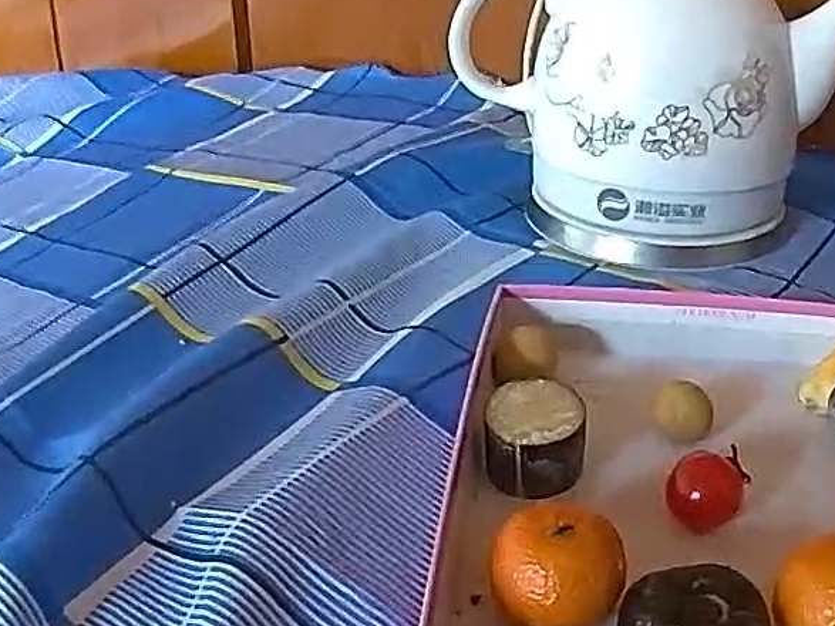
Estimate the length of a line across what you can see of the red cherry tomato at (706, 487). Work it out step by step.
Physical size ~ 2.9 cm
Endpoints: (670, 516), (738, 463)
Apparent size = sqrt((738 - 670)**2 + (516 - 463)**2) = 86 px
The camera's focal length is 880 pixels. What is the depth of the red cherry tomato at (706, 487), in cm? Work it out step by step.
Depth = focal length * physical size / apparent size = 880 * 2.9 / 86 = 29.7 cm
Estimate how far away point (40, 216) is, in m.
0.530
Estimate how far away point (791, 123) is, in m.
0.442
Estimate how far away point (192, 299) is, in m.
0.409
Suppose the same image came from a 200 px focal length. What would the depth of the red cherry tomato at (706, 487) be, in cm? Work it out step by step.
Depth = focal length * physical size / apparent size = 200 * 2.9 / 86 = 6.7 cm
